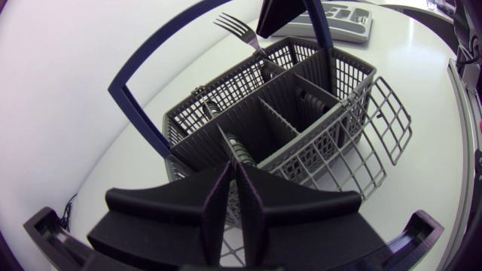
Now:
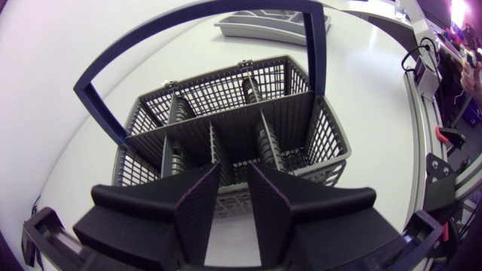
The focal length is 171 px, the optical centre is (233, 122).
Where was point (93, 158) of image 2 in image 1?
[137, 159]
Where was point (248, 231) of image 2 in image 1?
hidden
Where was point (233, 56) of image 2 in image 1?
hidden
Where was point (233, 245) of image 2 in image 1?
hidden
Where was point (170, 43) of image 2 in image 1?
[215, 46]
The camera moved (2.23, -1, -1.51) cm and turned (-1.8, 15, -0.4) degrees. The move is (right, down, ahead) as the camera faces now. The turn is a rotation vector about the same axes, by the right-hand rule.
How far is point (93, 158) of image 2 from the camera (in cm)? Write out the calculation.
Same point in image 1: (137, 159)
Lens distortion: too large to triangulate
Estimated depth ≈ 33.2 cm
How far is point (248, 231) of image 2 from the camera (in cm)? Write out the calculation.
Same point in image 1: hidden, so can't triangulate
Estimated depth ≈ 18.7 cm
